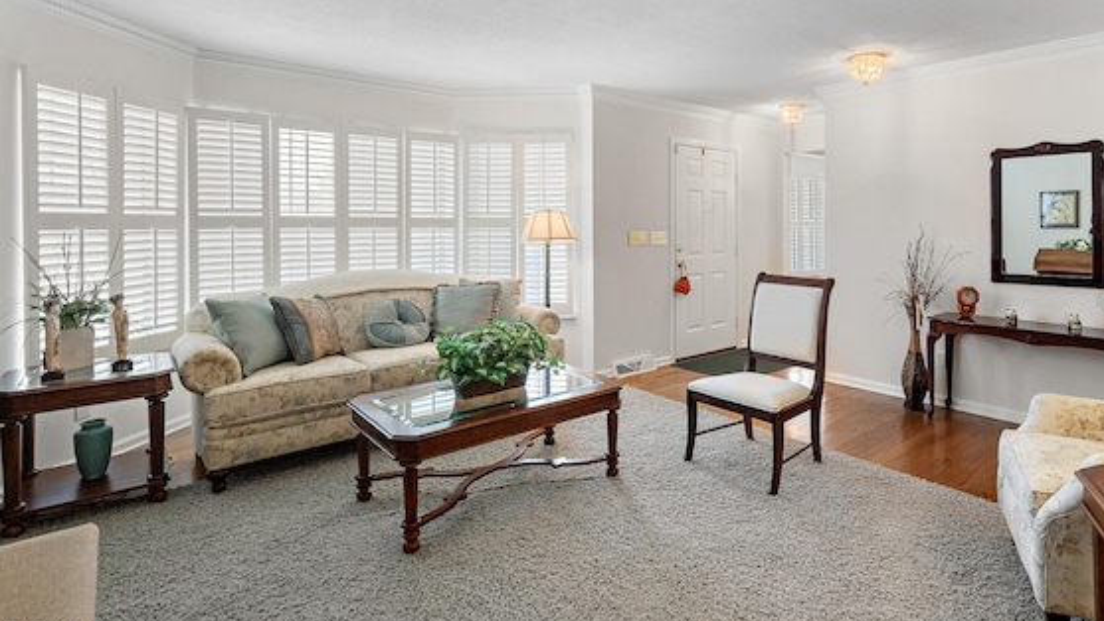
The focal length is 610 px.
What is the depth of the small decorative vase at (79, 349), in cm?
289.5
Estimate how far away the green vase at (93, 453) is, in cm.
287.9
